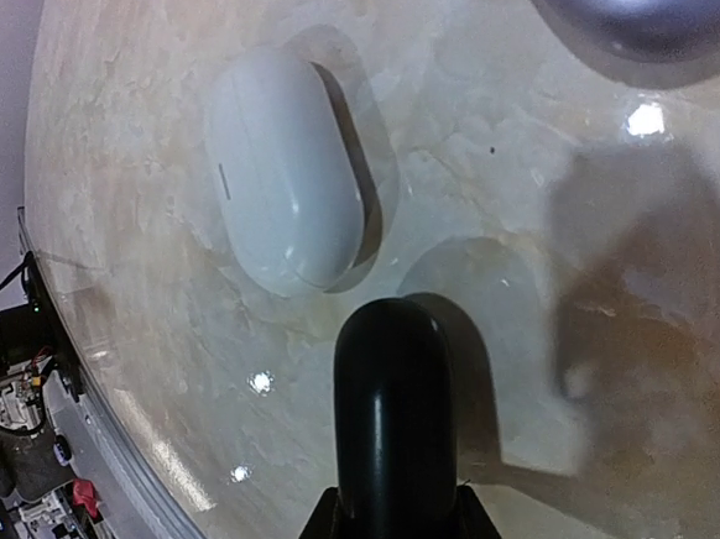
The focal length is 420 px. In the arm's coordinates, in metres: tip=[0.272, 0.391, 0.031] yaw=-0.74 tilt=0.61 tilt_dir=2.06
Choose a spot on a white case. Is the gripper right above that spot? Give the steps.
White case: pixel (287, 186)
Going straight down, the gripper lands at: (440, 462)
Offset right in the picture ≈ -0.027 m
Offset up in the picture ≈ 0.076 m
Picture right, in the arm's axes = (cos(yaw), sin(yaw)) = (cos(-0.74), sin(-0.74)) = (0.738, -0.674)
Picture up, in the arm's axes = (-sin(yaw), cos(yaw)) = (0.674, 0.738)
Move = offset right × picture right + offset up × picture up = -0.027 × (0.738, -0.674) + 0.076 × (0.674, 0.738) = (0.031, 0.074) m
Goal = tip + move = (0.272, 0.391) + (0.031, 0.074) = (0.303, 0.465) m
Length of the move = √(0.031² + 0.074²) = 0.080 m
Lined up (within 0.02 m)? 0.080 ≥ 0.02, so no
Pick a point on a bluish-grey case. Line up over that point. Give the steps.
Bluish-grey case: pixel (651, 19)
Going straight down, the gripper lands at: (440, 462)
Offset right in the picture ≈ 0.046 m
Offset up in the picture ≈ 0.101 m
Picture right, in the arm's axes = (cos(yaw), sin(yaw)) = (cos(-0.74), sin(-0.74)) = (0.738, -0.674)
Picture up, in the arm's axes = (-sin(yaw), cos(yaw)) = (0.674, 0.738)
Move = offset right × picture right + offset up × picture up = 0.046 × (0.738, -0.674) + 0.101 × (0.674, 0.738) = (0.102, 0.044) m
Goal = tip + move = (0.272, 0.391) + (0.102, 0.044) = (0.374, 0.435) m
Length of the move = √(0.102² + 0.044²) = 0.111 m
Lined up already (within 0.02 m)? 0.111 ≥ 0.02, so no
